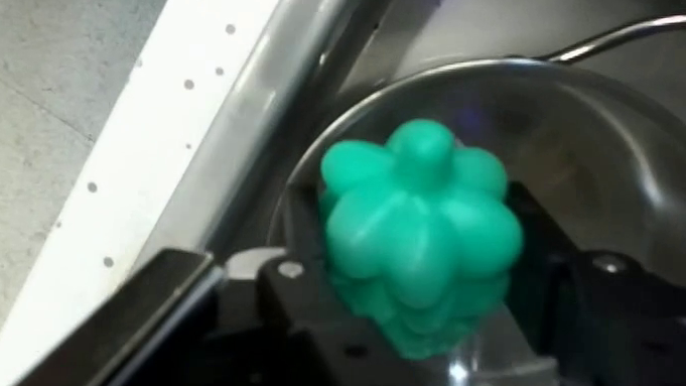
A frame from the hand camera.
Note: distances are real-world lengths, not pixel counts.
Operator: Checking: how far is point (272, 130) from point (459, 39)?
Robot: 65 mm or so.
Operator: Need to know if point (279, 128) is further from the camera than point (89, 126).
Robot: no
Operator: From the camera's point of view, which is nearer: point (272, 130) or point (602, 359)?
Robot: Going with point (602, 359).
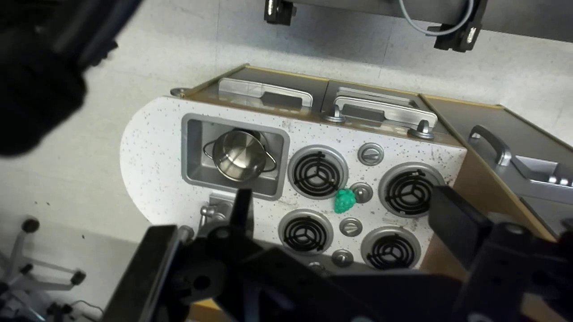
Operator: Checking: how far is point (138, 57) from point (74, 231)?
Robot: 1050 mm or so.
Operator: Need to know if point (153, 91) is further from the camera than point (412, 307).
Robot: yes
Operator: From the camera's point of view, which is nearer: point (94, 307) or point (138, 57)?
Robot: Going with point (138, 57).
